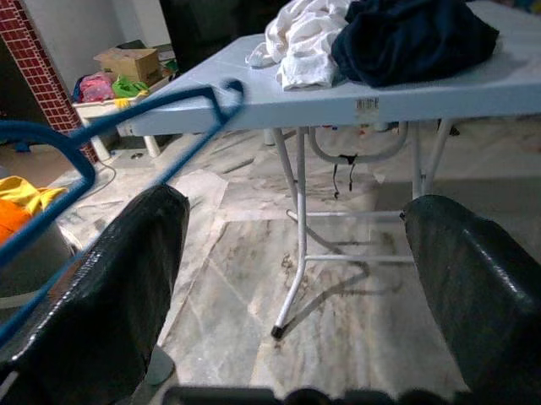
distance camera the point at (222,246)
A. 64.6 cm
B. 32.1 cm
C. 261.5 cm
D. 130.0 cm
D
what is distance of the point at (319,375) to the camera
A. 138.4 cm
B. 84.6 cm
B
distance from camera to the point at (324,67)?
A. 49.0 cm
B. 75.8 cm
A
